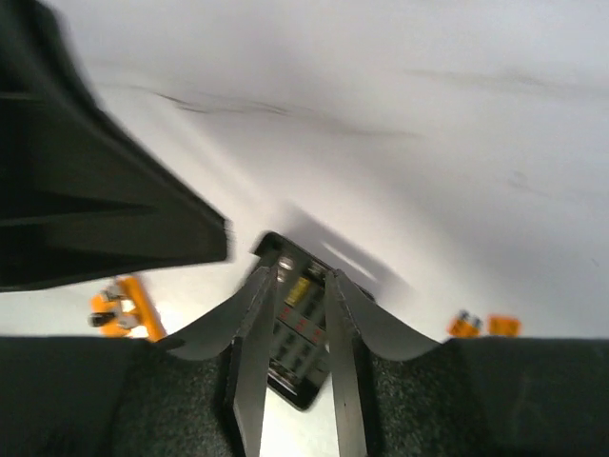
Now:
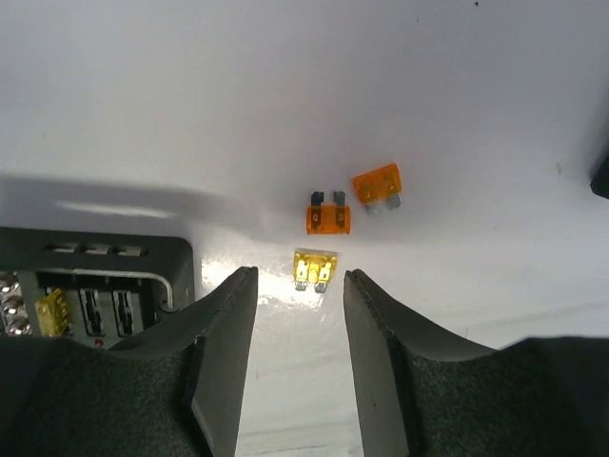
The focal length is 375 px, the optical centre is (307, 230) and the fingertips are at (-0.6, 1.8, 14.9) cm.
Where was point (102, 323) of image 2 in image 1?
[313, 311]
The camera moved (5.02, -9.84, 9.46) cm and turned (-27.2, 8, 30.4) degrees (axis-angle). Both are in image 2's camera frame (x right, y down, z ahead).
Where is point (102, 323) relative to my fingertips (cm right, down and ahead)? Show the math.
Same point in image 1: (313, 311)
Lens distortion: small
With the camera's turn undone = (313, 311) rotated by (27.2, -8, -30.4) degrees = (255, 137)
Shift in y = 137 - 323 = -186 px
Pixels from centre = 137 - 230 = -93 px
Depth = (focal length · move down - pixels from centre · move ahead) / shift = (375 · (-9.84) - (-93) · 9.46) / (-186) = (-3690 - (-879.78)) / (-186) = -2810.22 / (-186) = 15.1 cm
Right of the camera ≈ -8.4 cm
Down from the camera ≈ 3.8 cm
Offset = (right, down, depth) - fingertips = (-8.4, 3.8, 15.1) - (-0.6, 1.8, 14.9) = (-7.8, 2.0, 0.2) cm
Is that point where the fingertips would close? no
